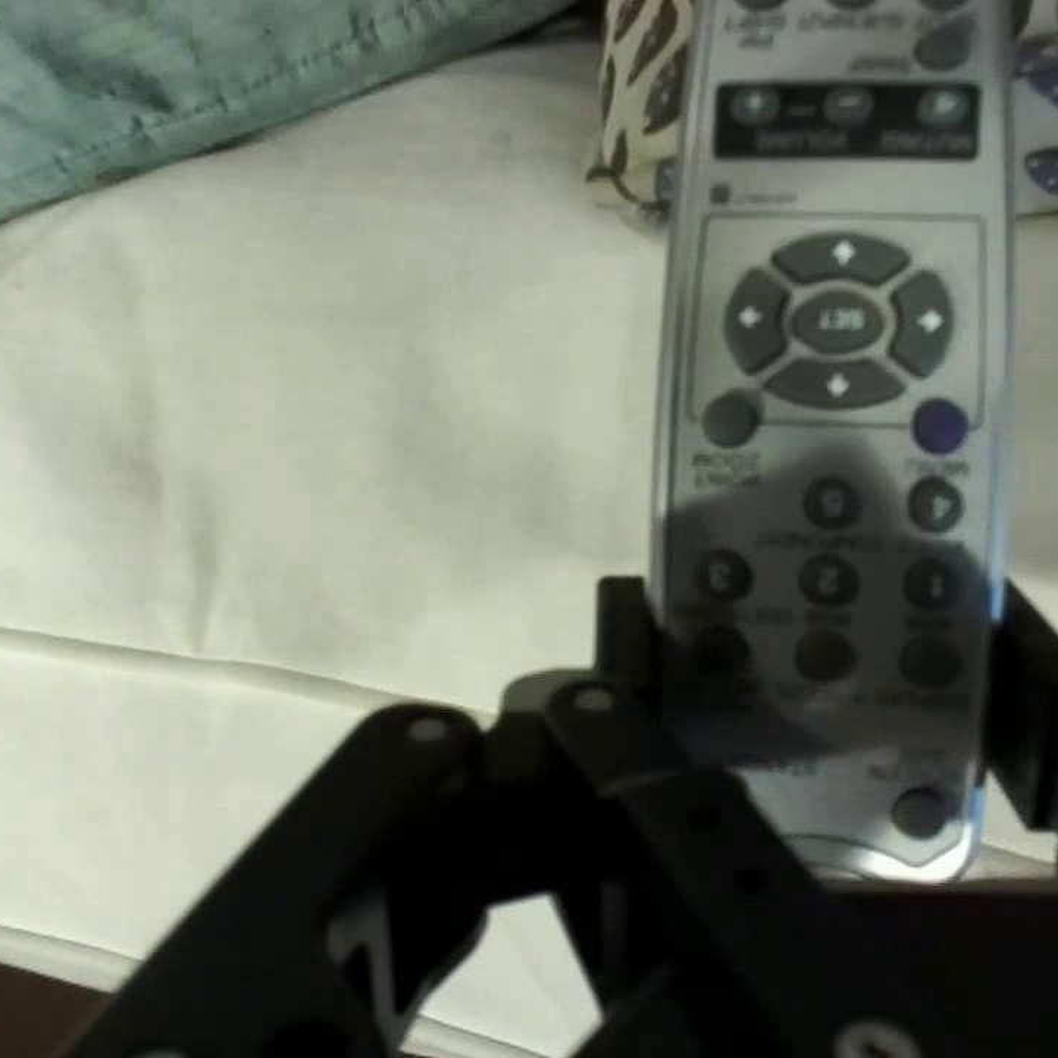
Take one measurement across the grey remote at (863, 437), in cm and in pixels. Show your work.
Physical size ≈ 4.7 cm
Edges: (657, 431), (1004, 442)
Apparent size = √((1004 − 657)² + (442 − 431)²) = 347 px
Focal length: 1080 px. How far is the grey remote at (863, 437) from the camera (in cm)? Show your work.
Depth = focal length × physical size ÷ apparent size = 1080 × 4.7 ÷ 347 = 14.6 cm
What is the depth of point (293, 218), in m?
0.311
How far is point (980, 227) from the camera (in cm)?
14.9
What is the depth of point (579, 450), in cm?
26.4
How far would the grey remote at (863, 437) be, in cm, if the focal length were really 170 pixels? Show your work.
Depth = focal length × physical size ÷ apparent size = 170 × 4.7 ÷ 347 = 2.3 cm
